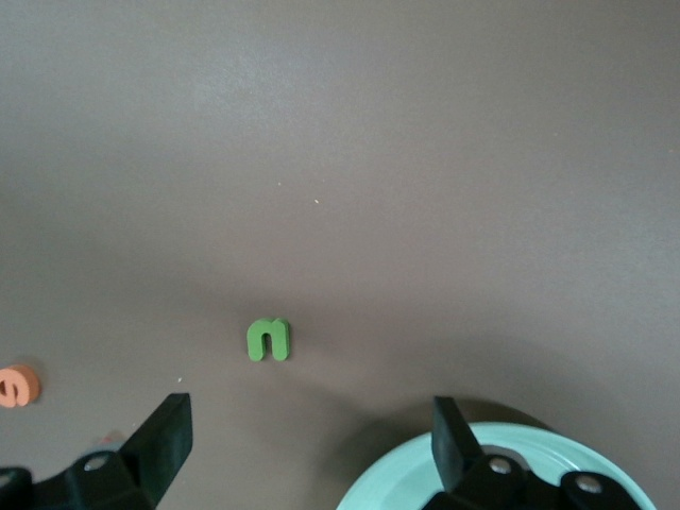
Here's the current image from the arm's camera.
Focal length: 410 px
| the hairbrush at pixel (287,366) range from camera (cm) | hairbrush not visible |
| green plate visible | yes |
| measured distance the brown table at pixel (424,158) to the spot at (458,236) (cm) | 4.8 |
